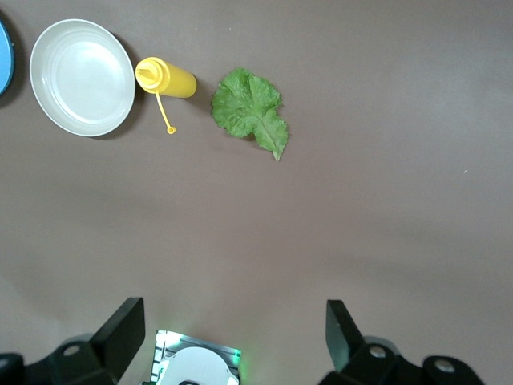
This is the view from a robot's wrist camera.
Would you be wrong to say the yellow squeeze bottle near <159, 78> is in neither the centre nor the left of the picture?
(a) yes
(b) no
a
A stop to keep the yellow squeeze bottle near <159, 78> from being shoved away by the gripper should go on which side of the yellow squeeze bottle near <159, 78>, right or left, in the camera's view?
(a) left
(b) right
a
